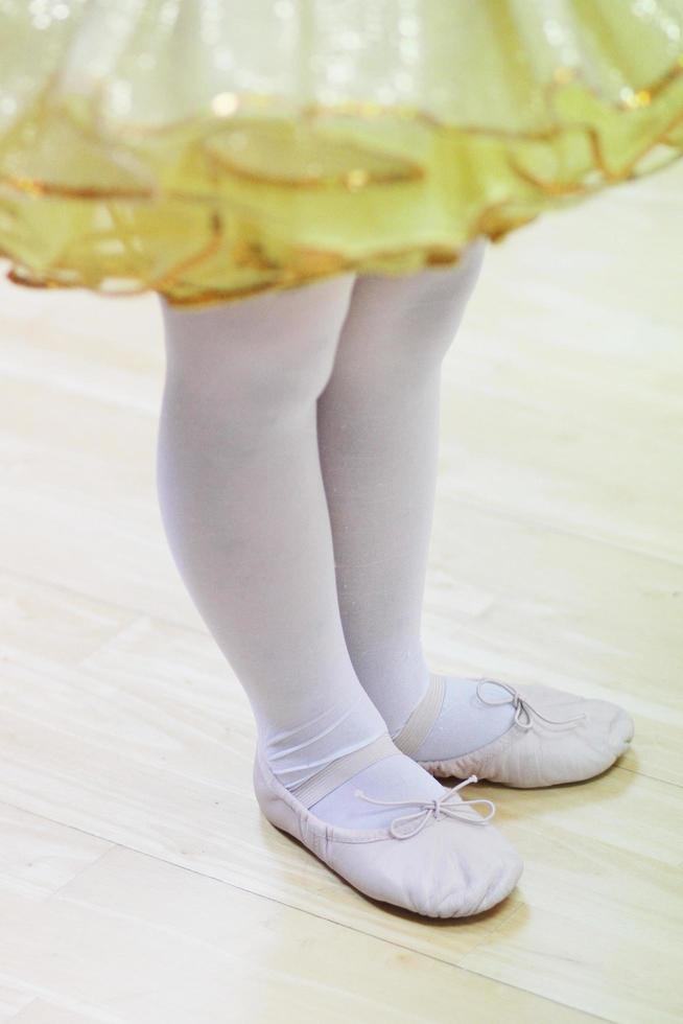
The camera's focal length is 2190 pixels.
> hey which is further back, the point at <672, 48> or the ballet shoe at <400, 851>
the ballet shoe at <400, 851>
> From the camera's point of view, which is nearer: the point at <330, 817> or the point at <409, 112>?
the point at <409, 112>
> From the ballet shoe bow at <432, 810>, how far is the elastic strap across shoe at <343, 770>?
around 5.1 centimetres
> The elastic strap across shoe at <343, 770>: more than 90 centimetres from the lens or not? Answer yes or no.
yes
> Report the depth value at the ballet shoe bow at <432, 810>.
around 112.8 centimetres
